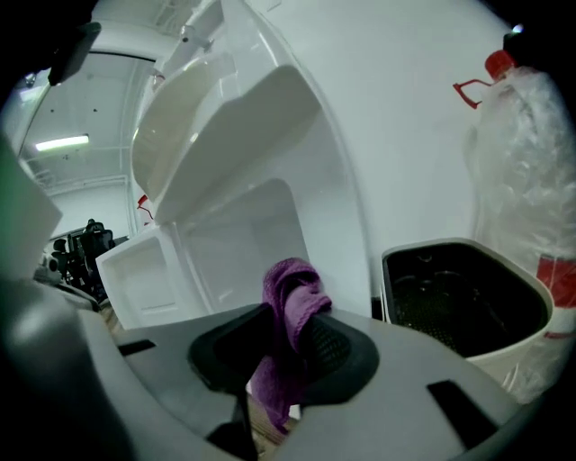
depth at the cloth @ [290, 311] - 9.2 centimetres
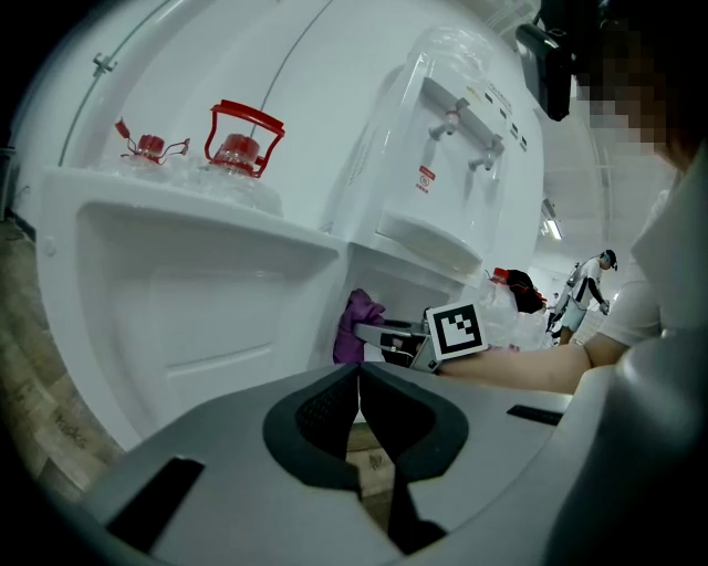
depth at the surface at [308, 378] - 7.9 centimetres
